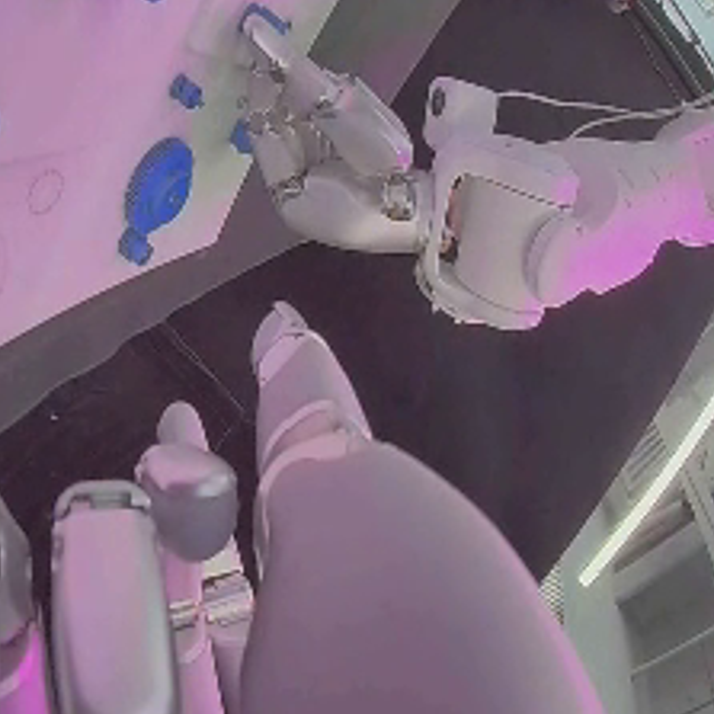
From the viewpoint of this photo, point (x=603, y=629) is one hundred ninety-eight centimetres away.
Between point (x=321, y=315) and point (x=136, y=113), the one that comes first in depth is point (x=136, y=113).
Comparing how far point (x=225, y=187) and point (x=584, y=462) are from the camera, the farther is point (x=584, y=462).
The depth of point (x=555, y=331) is one hundred thirteen centimetres.
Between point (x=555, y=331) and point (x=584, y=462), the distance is thirty-two centimetres.
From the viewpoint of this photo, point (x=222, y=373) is ninety-three centimetres away.
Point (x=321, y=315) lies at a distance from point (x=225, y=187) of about sixty-nine centimetres.
